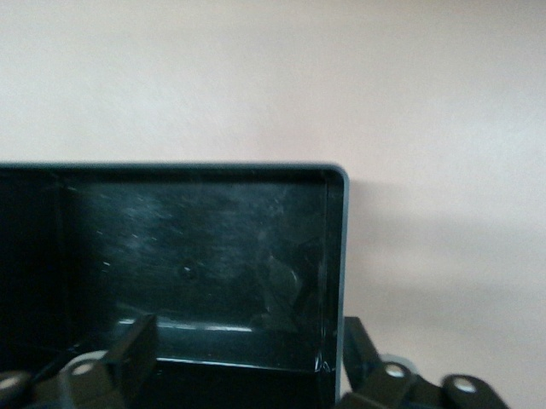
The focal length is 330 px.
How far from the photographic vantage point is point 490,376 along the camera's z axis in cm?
34.2

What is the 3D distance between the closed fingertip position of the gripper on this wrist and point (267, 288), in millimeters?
196

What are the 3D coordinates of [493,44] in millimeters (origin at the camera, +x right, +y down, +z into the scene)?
(204, -151, 306)

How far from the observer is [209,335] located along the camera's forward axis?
0.372 metres

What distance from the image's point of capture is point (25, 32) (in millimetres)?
355

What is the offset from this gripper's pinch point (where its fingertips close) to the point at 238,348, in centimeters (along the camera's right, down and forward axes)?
(-3.1, 10.1, 20.7)

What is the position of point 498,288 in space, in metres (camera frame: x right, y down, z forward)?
(0.226, 0.084, 0.331)

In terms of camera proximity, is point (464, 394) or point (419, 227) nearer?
point (464, 394)

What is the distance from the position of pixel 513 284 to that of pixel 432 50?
245 mm

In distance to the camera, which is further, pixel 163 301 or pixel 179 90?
pixel 163 301

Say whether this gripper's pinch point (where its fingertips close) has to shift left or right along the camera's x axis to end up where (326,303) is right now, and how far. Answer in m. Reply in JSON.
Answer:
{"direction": "right", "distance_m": 0.064}

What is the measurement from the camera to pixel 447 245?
0.332m

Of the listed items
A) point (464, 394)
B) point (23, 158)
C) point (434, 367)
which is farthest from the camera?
point (23, 158)

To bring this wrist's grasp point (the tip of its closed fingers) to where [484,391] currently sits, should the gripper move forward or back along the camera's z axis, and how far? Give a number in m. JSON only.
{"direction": "back", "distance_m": 0.069}

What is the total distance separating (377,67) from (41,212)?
381 mm

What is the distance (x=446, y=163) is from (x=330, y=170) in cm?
15.1

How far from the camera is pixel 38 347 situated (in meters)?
0.354

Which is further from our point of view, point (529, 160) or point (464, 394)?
point (529, 160)

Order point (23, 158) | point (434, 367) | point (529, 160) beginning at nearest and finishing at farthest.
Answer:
1. point (529, 160)
2. point (434, 367)
3. point (23, 158)

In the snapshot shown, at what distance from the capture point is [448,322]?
0.341m

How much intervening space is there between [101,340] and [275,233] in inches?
9.75

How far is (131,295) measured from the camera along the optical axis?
1.239ft

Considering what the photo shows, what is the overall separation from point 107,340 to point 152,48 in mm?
336

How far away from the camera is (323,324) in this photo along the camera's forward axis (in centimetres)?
35.0

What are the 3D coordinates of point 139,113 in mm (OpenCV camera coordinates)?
(-145, -99, 352)

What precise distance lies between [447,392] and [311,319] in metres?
0.270

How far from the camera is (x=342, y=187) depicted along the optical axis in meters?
0.248
